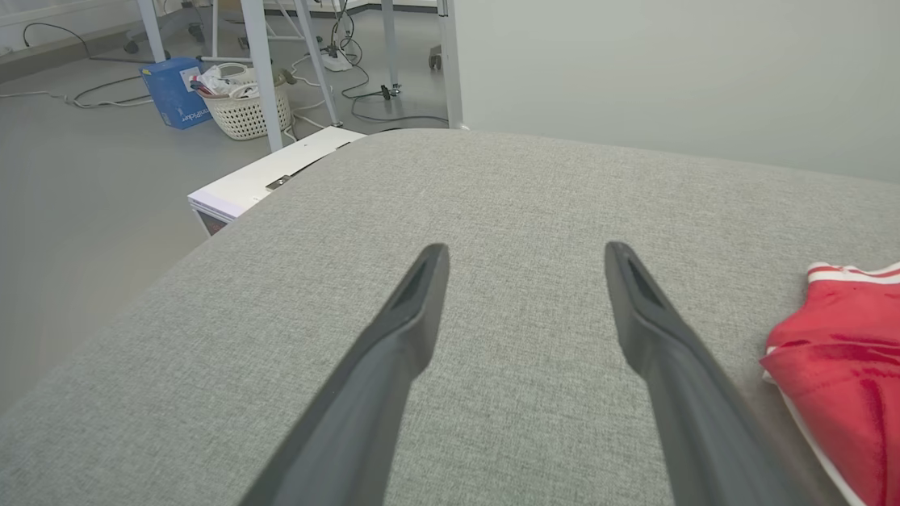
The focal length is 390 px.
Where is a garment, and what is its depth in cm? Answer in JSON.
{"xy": [896, 360], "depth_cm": 15.8}
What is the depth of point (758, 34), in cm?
48.5
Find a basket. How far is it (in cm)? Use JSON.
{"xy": [236, 114], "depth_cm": 114.1}
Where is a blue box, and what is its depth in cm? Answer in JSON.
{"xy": [175, 98], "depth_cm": 120.3}
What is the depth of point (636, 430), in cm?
16.8
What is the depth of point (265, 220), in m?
0.307
